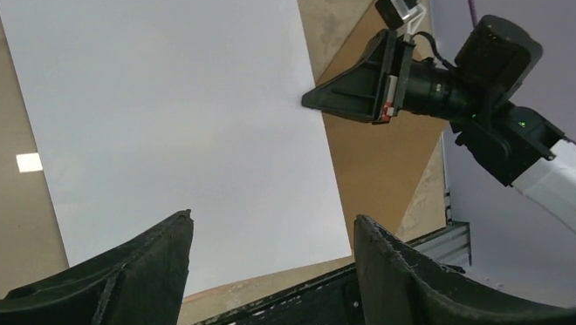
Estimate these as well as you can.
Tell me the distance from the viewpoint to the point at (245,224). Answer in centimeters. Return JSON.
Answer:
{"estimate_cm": 43.4}
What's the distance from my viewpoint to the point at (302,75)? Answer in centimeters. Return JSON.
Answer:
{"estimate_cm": 42.9}
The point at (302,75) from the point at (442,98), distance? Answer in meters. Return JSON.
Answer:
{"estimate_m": 0.158}
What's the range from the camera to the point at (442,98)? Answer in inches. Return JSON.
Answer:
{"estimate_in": 16.2}
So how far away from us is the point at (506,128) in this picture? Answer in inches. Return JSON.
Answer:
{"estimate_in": 15.1}
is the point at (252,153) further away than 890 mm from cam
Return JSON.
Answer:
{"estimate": false}
